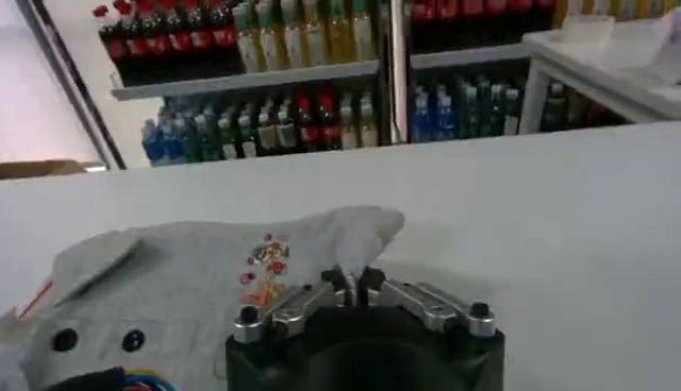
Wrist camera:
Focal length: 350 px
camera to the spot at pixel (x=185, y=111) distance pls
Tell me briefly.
Seen from the camera, the spot at pixel (x=185, y=111) lies at a depth of 1334 millimeters.
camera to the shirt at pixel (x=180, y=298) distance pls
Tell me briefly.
Seen from the camera, the shirt at pixel (x=180, y=298) lies at a depth of 255 millimeters.
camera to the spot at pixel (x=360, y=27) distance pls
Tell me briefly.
Seen from the camera, the spot at pixel (x=360, y=27) lies at a depth of 1043 millimeters.
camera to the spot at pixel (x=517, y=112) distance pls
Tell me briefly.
Seen from the camera, the spot at pixel (x=517, y=112) lies at a depth of 1173 millimeters.
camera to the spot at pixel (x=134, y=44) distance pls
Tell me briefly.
Seen from the camera, the spot at pixel (x=134, y=44) lies at a depth of 1074 millimeters.
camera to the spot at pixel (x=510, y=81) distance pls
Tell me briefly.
Seen from the camera, the spot at pixel (x=510, y=81) lies at a depth of 1214 millimeters.
